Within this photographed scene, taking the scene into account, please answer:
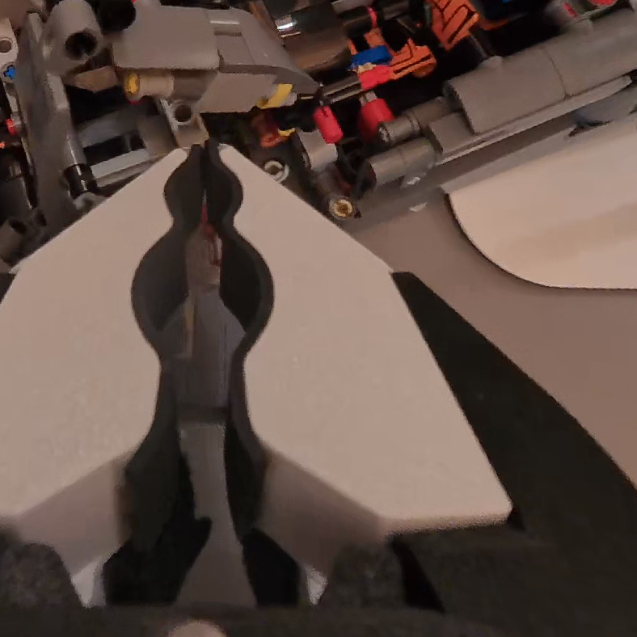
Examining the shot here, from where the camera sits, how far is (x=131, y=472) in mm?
70

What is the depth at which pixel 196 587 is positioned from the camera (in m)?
0.17

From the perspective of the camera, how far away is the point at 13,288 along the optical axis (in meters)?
0.09

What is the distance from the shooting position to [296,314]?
0.296 ft
